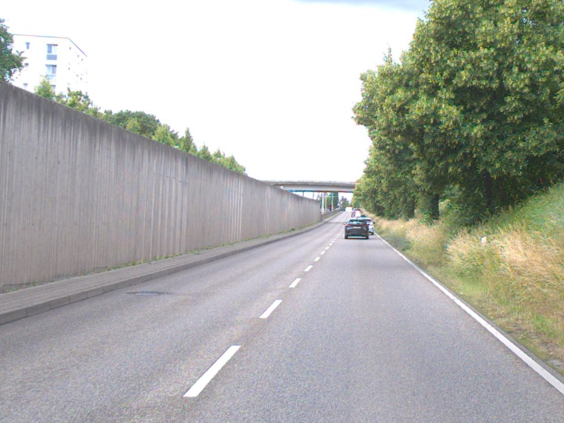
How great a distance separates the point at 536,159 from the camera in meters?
26.1

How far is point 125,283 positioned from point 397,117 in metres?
11.6

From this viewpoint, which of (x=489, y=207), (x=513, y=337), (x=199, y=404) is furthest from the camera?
(x=489, y=207)

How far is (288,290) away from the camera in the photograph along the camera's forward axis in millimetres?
18534

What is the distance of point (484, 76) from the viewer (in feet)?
84.8

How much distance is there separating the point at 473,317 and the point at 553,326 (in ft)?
5.83

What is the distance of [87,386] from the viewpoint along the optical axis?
27.3ft

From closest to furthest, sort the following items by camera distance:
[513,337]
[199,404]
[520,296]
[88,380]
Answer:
[199,404]
[88,380]
[513,337]
[520,296]

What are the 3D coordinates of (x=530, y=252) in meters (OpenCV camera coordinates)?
(4.25, 0.67, 14.88)

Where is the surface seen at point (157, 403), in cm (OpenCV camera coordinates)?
(-101, 150, 740)

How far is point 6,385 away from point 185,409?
6.78 feet

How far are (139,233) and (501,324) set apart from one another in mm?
13586

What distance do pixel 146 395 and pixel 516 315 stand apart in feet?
25.0

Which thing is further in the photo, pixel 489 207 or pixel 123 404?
pixel 489 207

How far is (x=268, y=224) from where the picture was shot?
59.8 m

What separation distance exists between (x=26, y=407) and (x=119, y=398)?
750mm

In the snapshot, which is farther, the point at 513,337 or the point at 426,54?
the point at 426,54

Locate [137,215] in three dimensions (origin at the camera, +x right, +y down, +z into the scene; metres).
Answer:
(-3.80, 0.09, 24.07)

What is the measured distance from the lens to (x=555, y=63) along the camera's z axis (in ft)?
84.5

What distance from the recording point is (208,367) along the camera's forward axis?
9209mm

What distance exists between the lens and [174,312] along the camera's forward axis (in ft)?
47.7

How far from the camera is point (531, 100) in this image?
2574 centimetres

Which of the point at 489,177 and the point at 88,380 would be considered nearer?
the point at 88,380
